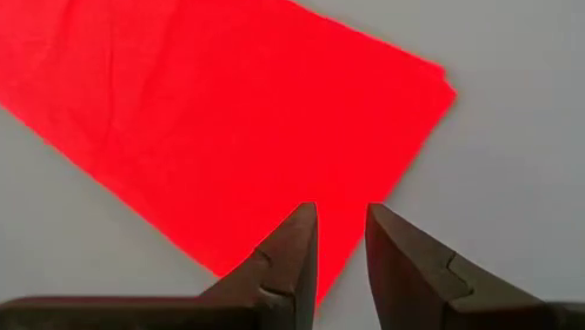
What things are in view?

A bright red cloth on a grey surface and two dark gripper fingers.

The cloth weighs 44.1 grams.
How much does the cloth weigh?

44.1 grams

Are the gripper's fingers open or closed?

The gripper's fingers are slightly open, with a gap between them.

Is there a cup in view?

No, there is no cup in view.

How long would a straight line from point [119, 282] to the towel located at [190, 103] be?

approximately 0.183 meters

